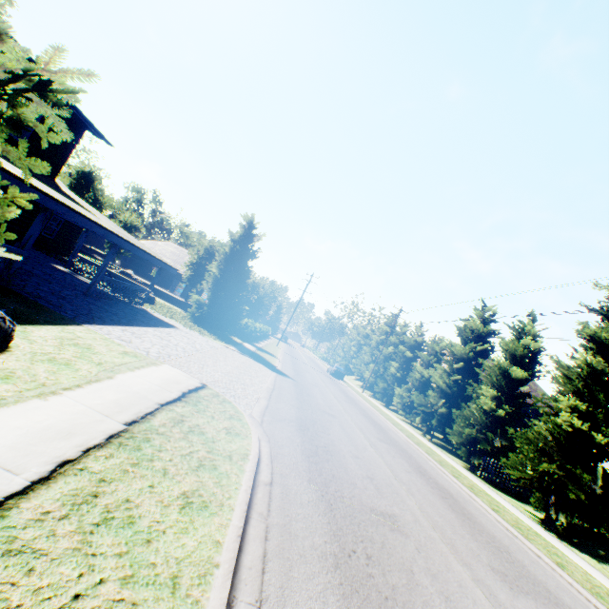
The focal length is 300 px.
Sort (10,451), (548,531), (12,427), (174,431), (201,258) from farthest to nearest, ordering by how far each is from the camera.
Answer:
1. (201,258)
2. (548,531)
3. (174,431)
4. (12,427)
5. (10,451)

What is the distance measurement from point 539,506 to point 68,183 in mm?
42870

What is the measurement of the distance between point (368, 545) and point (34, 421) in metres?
5.16

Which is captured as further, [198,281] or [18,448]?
[198,281]

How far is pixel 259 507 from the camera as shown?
177 inches

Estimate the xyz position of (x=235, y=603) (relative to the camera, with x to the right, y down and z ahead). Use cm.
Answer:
(-65, 282, 287)

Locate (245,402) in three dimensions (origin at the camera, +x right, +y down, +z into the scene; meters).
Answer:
(-1.81, 2.97, 9.28)

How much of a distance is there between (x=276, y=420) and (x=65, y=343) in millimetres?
5700

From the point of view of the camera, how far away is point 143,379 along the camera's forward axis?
6848mm

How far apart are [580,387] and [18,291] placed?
23.0m

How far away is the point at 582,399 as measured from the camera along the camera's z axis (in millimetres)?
14000

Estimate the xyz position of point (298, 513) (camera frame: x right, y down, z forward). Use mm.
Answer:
(-99, 3333, 4859)

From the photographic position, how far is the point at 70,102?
336cm

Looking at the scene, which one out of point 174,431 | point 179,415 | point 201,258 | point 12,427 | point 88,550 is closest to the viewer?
point 88,550

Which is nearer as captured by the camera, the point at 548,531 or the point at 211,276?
the point at 548,531

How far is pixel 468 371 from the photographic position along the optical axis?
24312mm

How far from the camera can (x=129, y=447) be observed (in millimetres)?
4180

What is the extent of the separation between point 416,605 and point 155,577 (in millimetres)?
3555

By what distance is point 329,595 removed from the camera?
11.5 feet

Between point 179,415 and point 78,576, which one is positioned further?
point 179,415

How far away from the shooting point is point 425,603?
420 cm

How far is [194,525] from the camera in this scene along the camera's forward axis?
11.1 ft

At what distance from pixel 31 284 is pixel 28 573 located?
11.5 meters
